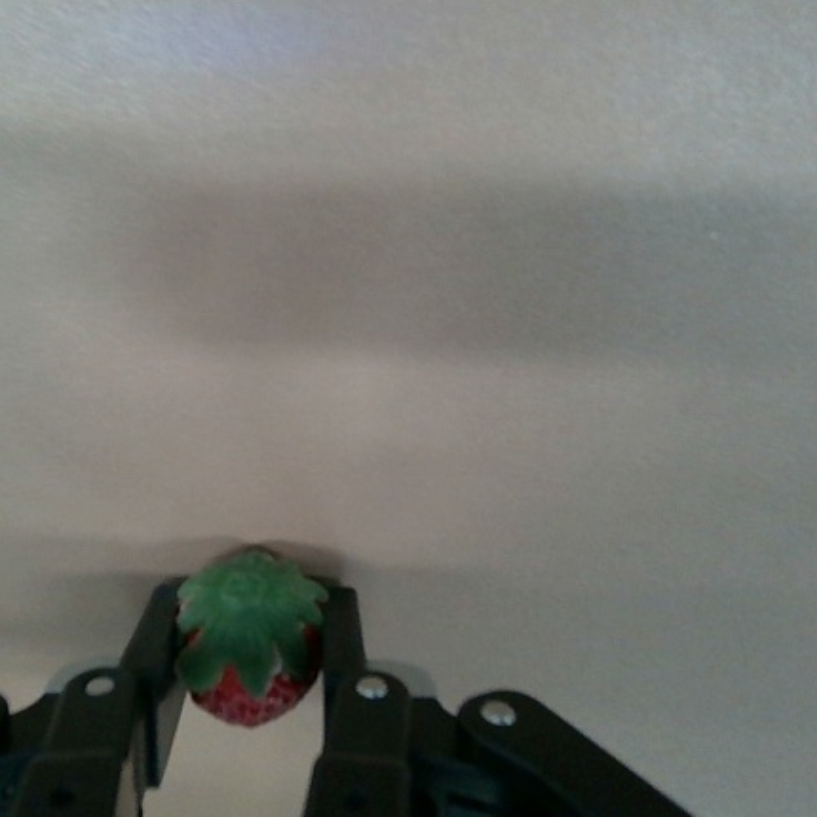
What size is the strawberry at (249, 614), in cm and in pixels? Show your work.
Physical size ~ 3.4 cm
Opposite edges: (236, 725), (258, 546)
Apparent size = sqrt((258 - 236)**2 + (725 - 546)**2) = 180 px
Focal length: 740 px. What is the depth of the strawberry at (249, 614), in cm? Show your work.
Distance from the camera = focal length * physical size / apparent size = 740 * 3.4 / 180 = 14.0 cm
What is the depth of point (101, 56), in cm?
12.6
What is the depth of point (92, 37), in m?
0.125
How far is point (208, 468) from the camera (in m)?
0.149
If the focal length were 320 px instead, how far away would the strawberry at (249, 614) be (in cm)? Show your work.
Distance from the camera = focal length * physical size / apparent size = 320 * 3.4 / 180 = 6.0 cm
